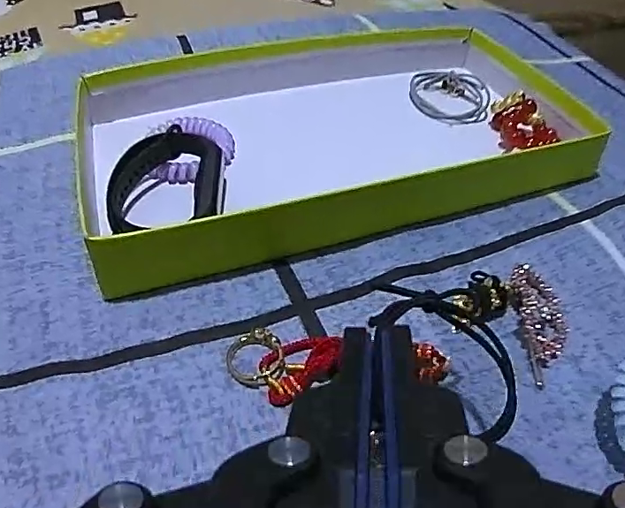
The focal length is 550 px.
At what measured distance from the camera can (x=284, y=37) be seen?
0.40 metres

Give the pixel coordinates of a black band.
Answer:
(156,178)

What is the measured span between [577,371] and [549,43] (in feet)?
1.17

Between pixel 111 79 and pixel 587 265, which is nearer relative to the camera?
pixel 587 265

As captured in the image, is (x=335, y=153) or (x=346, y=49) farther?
(x=346, y=49)

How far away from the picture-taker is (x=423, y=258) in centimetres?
23.6

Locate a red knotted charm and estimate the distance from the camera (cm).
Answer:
(293, 363), 19.5 cm

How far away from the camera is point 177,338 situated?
0.20 meters

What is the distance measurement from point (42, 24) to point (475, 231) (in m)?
0.64

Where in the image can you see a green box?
(346,213)

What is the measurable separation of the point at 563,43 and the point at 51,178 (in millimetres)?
439

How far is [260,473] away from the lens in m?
0.08

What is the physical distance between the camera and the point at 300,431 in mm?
91

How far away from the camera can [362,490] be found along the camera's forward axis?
7.7 cm

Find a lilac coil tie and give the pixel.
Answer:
[225, 141]

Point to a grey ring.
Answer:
(448, 98)

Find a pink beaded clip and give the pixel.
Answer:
(537, 310)

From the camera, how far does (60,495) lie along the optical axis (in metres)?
0.15

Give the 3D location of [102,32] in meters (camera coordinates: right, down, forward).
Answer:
(-0.261, -0.260, 0.587)

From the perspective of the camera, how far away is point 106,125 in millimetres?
307

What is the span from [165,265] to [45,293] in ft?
0.19

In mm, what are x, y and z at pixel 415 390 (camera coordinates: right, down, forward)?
(19, 26, 100)

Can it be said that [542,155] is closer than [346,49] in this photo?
Yes
